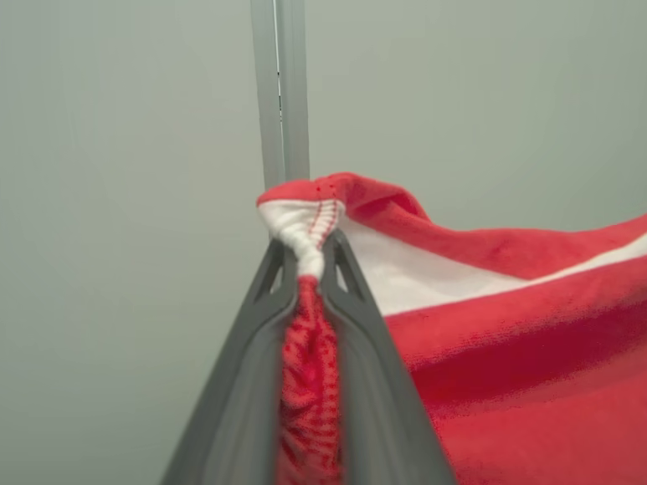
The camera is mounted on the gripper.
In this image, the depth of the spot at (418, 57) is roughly 575 mm.
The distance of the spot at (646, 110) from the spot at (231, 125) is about 789 mm.
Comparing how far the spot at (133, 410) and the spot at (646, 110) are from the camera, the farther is the spot at (646, 110).
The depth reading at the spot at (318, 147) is 559 mm.
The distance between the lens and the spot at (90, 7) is 388 mm.
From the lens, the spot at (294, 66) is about 501 mm away.
